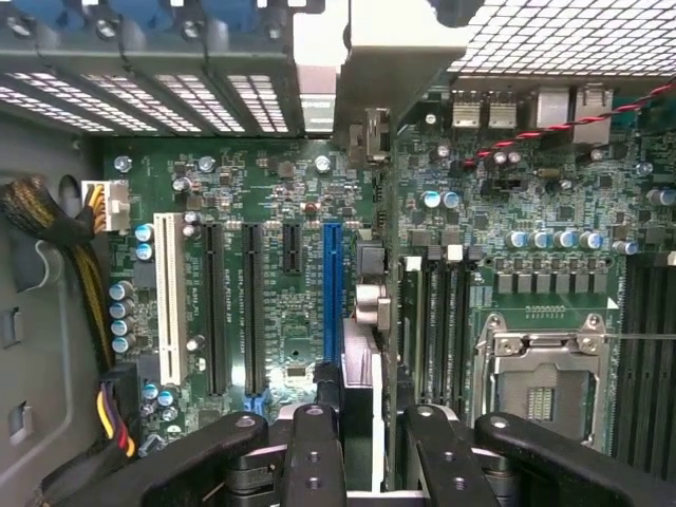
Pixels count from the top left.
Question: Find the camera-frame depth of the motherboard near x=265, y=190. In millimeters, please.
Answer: 212 mm

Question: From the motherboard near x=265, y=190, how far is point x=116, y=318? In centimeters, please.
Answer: 10.0 cm

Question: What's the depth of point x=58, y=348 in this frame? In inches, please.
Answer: 7.2 in

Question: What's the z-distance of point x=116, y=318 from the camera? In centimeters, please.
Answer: 21.0 cm

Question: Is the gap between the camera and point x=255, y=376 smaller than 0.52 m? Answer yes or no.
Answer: yes

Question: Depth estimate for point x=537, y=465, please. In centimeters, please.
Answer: 9.1 cm

